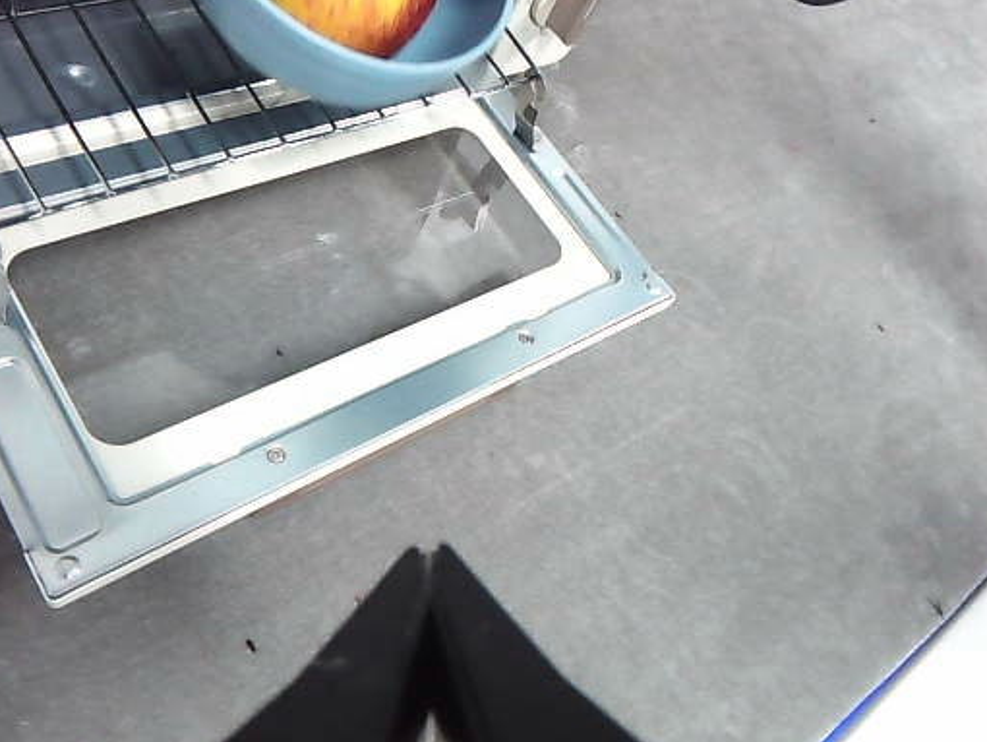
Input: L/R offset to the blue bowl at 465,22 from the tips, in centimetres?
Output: Something like 1.1 centimetres right.
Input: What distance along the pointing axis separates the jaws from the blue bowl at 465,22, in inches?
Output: The blue bowl at 465,22 is 9.1 inches ahead.
